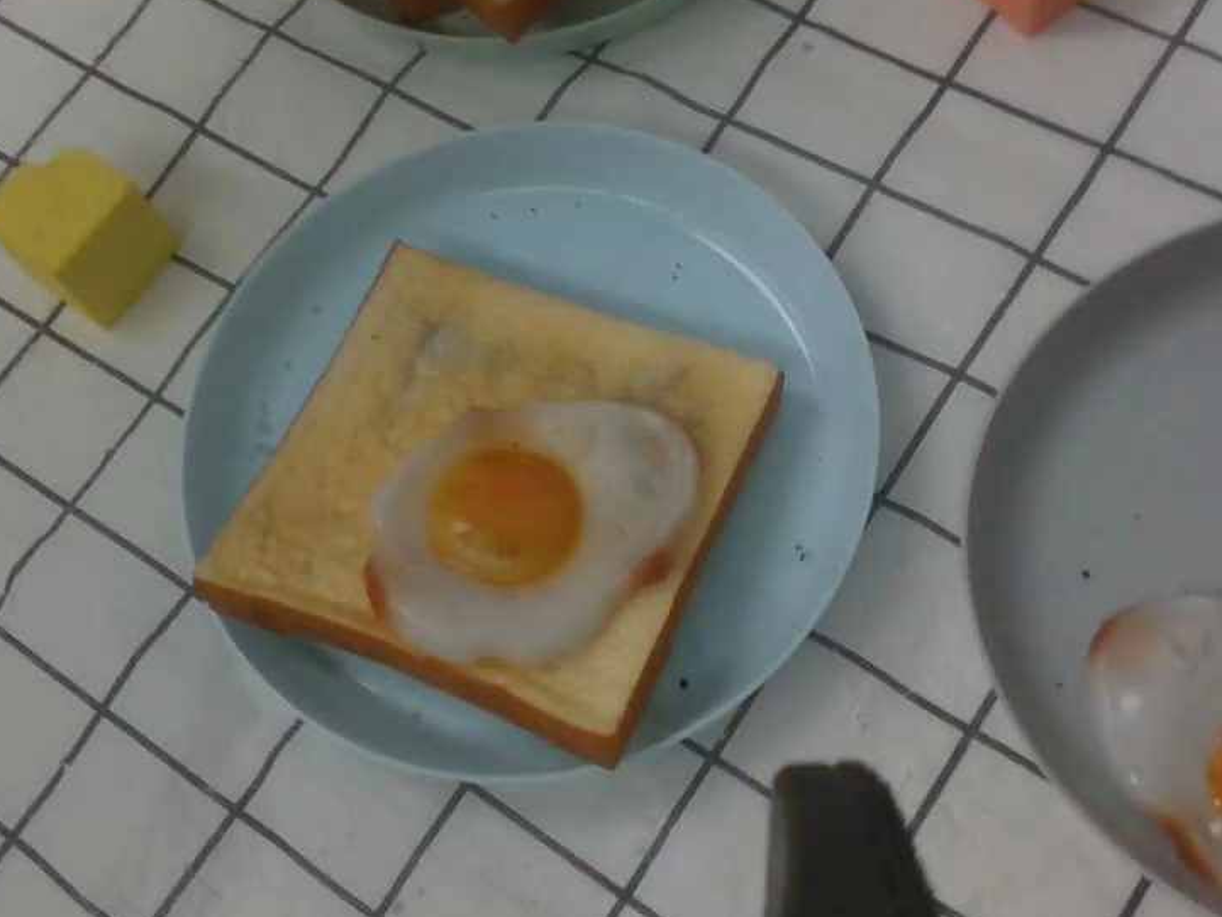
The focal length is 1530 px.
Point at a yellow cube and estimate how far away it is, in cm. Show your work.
Position in the image: (70, 219)
Edges: (13, 172), (148, 284)
Size in pixels = √((148 − 13)² + (284 − 172)²) = 175 px
True size ≈ 4.9 cm
Depth = focal length × true size / size in pixels = 1530 × 4.9 / 175 = 42.8 cm
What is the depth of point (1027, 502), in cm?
38.5
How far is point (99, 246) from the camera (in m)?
0.443
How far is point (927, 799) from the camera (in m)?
0.368
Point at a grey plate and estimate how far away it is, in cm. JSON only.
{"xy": [1178, 477], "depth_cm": 38.2}
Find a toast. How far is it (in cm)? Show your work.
Position in the image: (461, 341)
Edges: (300, 411), (700, 570)
Size in pixels = √((700 − 300)² + (570 − 411)²) = 430 px
True size ≈ 11.5 cm
Depth = focal length × true size / size in pixels = 1530 × 11.5 / 430 = 40.9 cm
